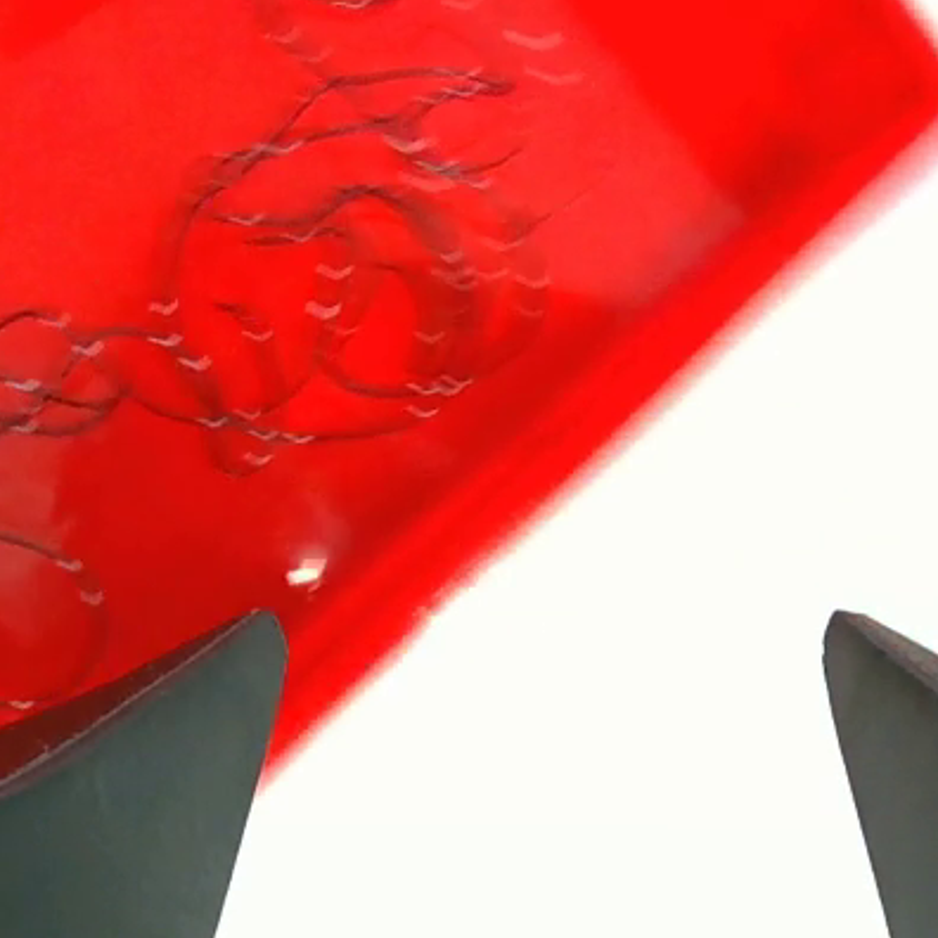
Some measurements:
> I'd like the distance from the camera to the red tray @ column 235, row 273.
I'd estimate 34.0 cm.
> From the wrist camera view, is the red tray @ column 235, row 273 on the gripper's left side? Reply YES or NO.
YES
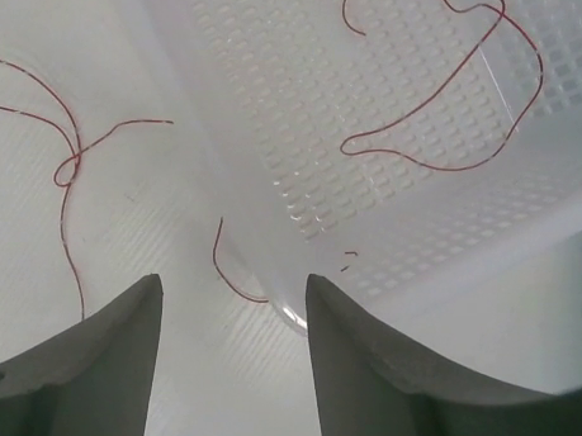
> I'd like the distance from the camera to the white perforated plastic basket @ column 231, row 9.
I'd estimate 35.5 cm.
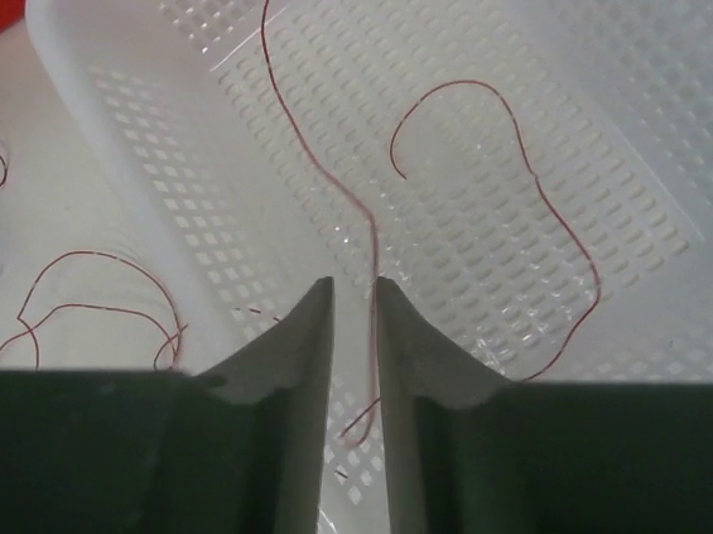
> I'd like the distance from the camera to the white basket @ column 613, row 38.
I'd estimate 27.1 cm.
